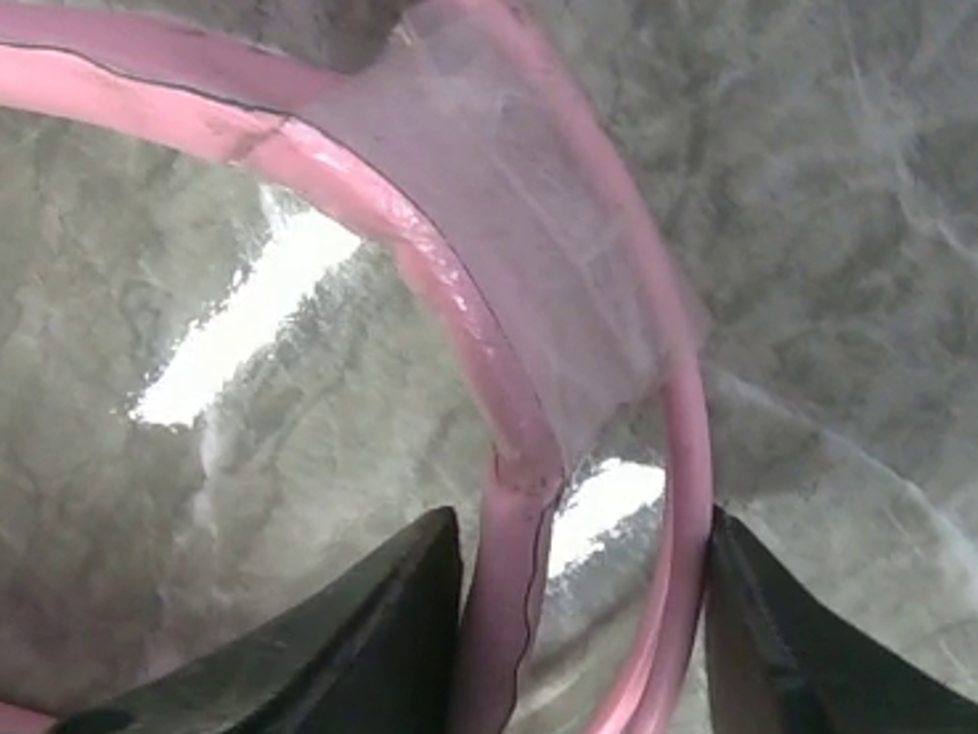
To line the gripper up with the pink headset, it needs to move 10 mm left.
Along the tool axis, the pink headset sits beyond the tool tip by 8 mm.
